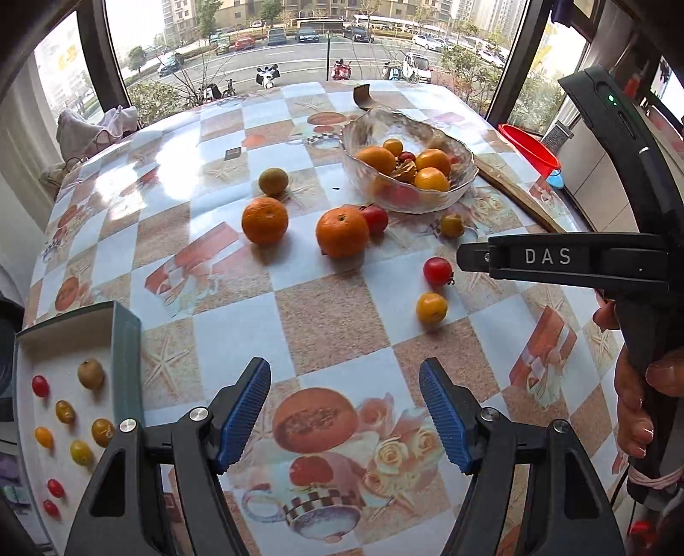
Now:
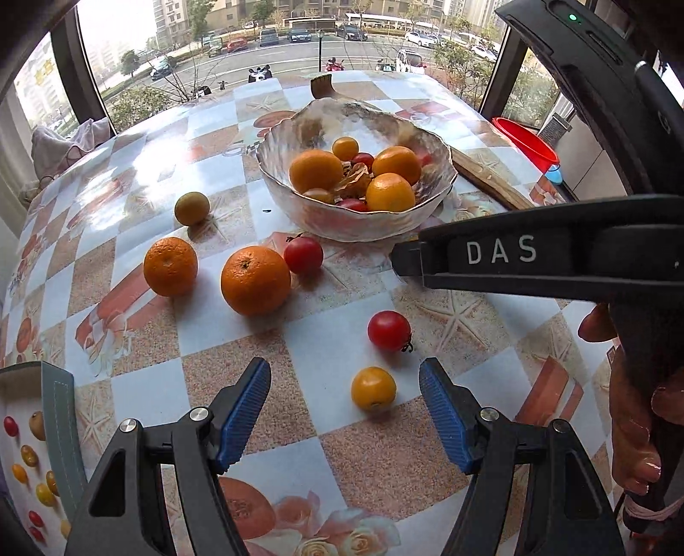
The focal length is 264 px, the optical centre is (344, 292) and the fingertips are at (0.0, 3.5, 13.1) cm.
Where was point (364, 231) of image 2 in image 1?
[418, 205]
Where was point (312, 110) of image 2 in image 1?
[369, 116]
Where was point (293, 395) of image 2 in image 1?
[372, 316]
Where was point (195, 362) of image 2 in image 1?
[288, 294]
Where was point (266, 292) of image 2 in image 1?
[357, 238]
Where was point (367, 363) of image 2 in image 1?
[424, 292]
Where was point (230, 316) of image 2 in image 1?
[316, 261]
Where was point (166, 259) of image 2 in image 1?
[268, 212]
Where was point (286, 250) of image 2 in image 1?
[363, 214]
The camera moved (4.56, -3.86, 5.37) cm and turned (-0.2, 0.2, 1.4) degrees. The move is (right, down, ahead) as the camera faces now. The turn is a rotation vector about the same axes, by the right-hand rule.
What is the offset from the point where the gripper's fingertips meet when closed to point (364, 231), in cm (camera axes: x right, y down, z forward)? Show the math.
Match in image 1: (418, 205)
Lens distortion: too large to triangulate
Depth ~ 14.0 cm
Right of the camera = (x - centre x) * depth / focal length = (364 - 344) * 14.0 / 264 = 1.1 cm
Down from the camera = (y - centre y) * depth / focal length = (231 - 292) * 14.0 / 264 = -3.2 cm
Offset = (right, down, depth) - fingertips = (1.1, -3.2, 14.0) - (0.0, 3.5, 13.1) = (1.1, -6.7, 0.9) cm
Is that point where the fingertips would close? no
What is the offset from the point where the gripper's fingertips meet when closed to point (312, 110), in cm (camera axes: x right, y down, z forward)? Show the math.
Match in image 1: (369, 116)
Lens distortion: too large to triangulate
Depth ~ 16.7 cm
Right of the camera ~ -2.5 cm
Down from the camera ~ -14.0 cm
Offset = (right, down, depth) - fingertips = (-2.5, -14.0, 16.7) - (0.0, 3.5, 13.1) = (-2.5, -17.5, 3.6) cm
Is that point where the fingertips would close? no
